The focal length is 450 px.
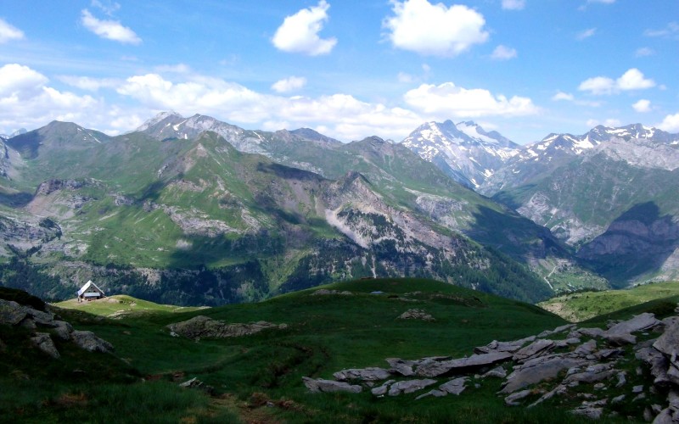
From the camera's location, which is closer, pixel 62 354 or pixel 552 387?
pixel 552 387

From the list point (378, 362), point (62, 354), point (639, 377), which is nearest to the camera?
point (639, 377)

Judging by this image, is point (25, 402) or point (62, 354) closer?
point (25, 402)

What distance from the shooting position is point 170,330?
3061 inches

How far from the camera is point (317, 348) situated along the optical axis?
61.3 m

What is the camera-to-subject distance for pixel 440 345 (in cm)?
6819

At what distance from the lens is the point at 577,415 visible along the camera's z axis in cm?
2247

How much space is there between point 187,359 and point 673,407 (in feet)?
152

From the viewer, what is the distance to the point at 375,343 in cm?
6788

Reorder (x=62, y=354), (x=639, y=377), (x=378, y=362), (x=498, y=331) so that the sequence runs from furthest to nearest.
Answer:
(x=498, y=331), (x=378, y=362), (x=62, y=354), (x=639, y=377)

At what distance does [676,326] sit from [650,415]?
25.8ft

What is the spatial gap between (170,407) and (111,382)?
13.2 m

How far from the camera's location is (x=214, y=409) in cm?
2584

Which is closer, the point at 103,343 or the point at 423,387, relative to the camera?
the point at 423,387

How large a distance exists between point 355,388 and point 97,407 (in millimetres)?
22651

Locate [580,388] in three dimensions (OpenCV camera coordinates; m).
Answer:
(15.44, 11.32, 28.50)

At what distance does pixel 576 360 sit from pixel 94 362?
38.0 meters

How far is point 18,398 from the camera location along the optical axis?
23.8 metres

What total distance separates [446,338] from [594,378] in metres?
43.9

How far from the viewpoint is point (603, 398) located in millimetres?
26500

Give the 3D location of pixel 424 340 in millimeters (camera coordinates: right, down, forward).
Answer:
(13673, 20611, 71438)

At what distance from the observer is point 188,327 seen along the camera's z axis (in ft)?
261

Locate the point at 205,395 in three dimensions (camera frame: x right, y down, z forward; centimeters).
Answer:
(-913, 1255, 3044)
